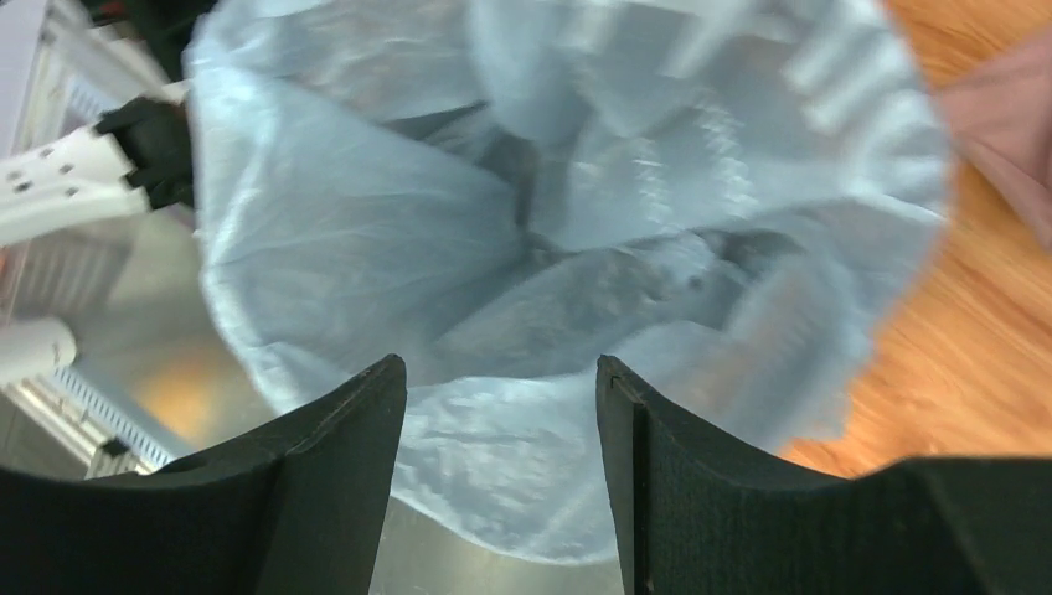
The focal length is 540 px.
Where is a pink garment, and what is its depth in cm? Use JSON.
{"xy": [999, 102], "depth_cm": 37.5}
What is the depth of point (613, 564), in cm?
56.2
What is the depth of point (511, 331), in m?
0.291
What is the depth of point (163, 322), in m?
0.675
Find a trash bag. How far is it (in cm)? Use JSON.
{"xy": [527, 185], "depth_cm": 32.5}
